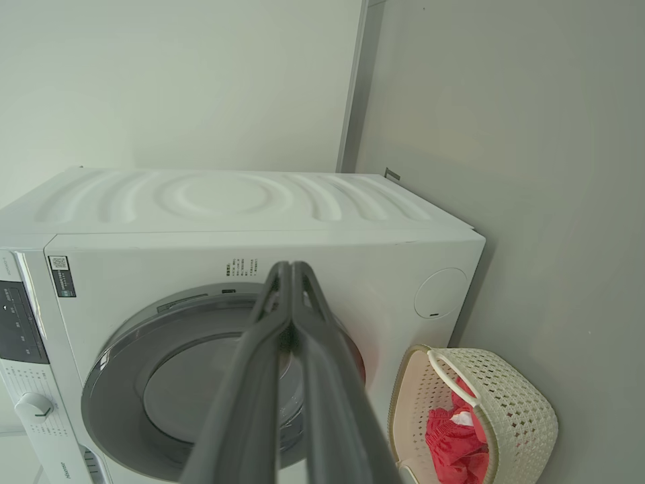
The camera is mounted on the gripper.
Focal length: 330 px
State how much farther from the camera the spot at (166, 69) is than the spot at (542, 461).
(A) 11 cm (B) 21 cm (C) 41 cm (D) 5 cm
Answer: C
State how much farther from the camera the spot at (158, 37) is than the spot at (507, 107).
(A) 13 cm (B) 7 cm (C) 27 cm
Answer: C
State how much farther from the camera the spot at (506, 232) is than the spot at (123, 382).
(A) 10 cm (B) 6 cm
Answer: A
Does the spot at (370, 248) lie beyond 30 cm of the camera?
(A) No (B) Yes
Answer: B
